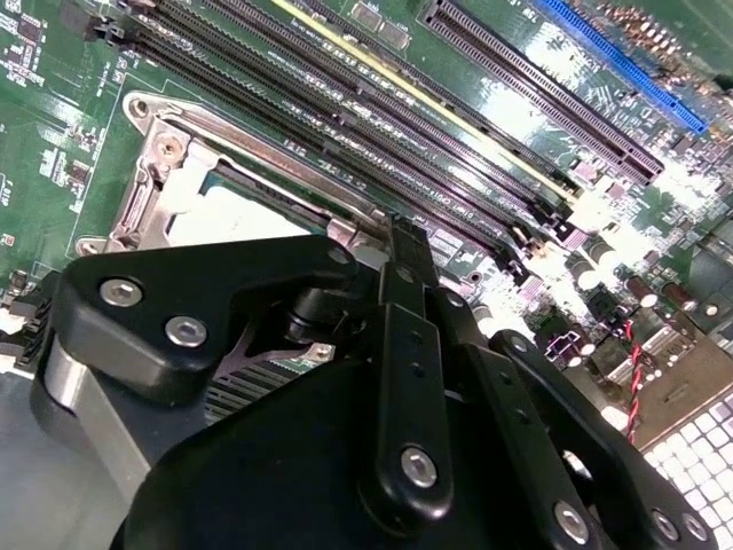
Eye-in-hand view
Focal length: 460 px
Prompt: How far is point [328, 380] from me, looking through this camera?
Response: 78 millimeters.

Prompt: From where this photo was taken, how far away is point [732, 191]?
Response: 157 millimeters.

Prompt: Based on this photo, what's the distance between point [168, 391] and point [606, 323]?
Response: 153 millimeters.

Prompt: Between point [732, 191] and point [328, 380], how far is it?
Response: 161 millimeters.

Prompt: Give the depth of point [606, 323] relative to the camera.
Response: 167 millimeters.

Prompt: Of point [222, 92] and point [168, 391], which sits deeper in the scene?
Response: Point [222, 92].

